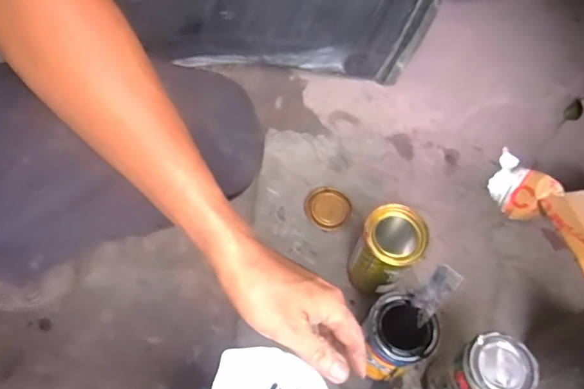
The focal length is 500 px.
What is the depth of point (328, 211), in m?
0.70
